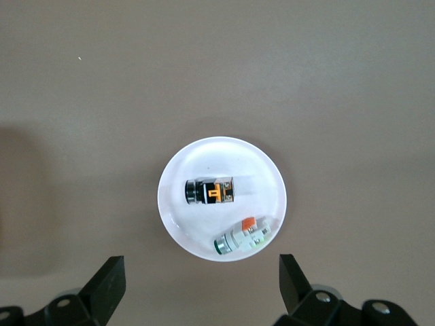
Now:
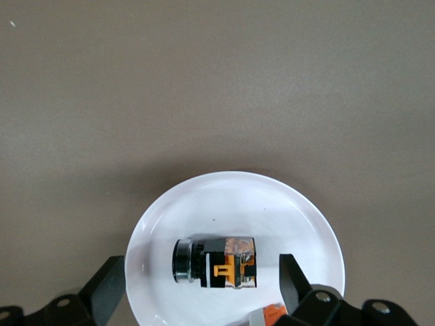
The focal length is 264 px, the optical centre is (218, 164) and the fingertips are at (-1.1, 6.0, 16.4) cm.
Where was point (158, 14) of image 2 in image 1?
[166, 45]
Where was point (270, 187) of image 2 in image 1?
[241, 146]
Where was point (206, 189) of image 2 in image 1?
[202, 149]
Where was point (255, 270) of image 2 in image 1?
[232, 192]
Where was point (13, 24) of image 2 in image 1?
[80, 58]
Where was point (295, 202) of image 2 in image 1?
[256, 154]
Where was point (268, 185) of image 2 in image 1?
[240, 144]
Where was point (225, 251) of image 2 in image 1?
[214, 182]
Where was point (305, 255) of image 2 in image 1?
[264, 186]
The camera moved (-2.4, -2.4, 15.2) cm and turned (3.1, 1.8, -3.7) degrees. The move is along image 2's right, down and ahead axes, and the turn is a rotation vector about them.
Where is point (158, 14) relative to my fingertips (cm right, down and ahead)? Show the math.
Same point in image 1: (166, 45)
Lens distortion: small
Without the rotation = (166, 45) rotated by (-3.1, -1.8, 3.7) degrees = (166, 58)
Parallax in y = 58 − 14 = 44 px
Pixels from centre = 58 − 164 = -106 px
Depth = (focal length × move down − pixels from centre × move ahead) ÷ parallax = (264 × (-2.4) − (-106) × 15.2) ÷ 44 = (-633.6 − (-1611.2)) ÷ 44 = 977.6 ÷ 44 = 22.2 cm
Right of the camera ≈ -5.2 cm
Down from the camera ≈ -12.7 cm
From the fingertips = (right, down, depth) − fingertips = (-5.2, -12.7, 22.2) − (-1.1, 6.0, 16.4) = (-4.1, -18.7, 5.8) cm
Between the fingers? no
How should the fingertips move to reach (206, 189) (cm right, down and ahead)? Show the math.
Same point in image 1: (202, 149)
Lens distortion: small
Without the rotation = (202, 149) rotated by (-3.1, -1.8, 3.7) degrees = (194, 162)
Parallax in y = 162 − 189 = -27 px
Pixels from centre = 162 − 164 = -2 px
Depth = (focal length × move down − pixels from centre × move ahead) ÷ parallax = (264 × (-2.4) − (-2) × 15.2) ÷ (-27) = (-633.6 − (-30.4)) ÷ (-27) = -603.2 ÷ (-27) = 22.3 cm
Right of the camera = (x − centre x) × depth ÷ focal length = (206 − 218) × 22.3 ÷ 264 = -1.0 cm
Down from the camera = (y − centre y) × depth ÷ focal length = (189 − 164) × 22.3 ÷ 264 = 2.1 cm
From the fingertips = (right, down, depth) − fingertips = (-1.0, 2.1, 22.3) − (-1.1, 6.0, 16.4) = (0.1, -3.9, 5.9) cm
Between the fingers? no
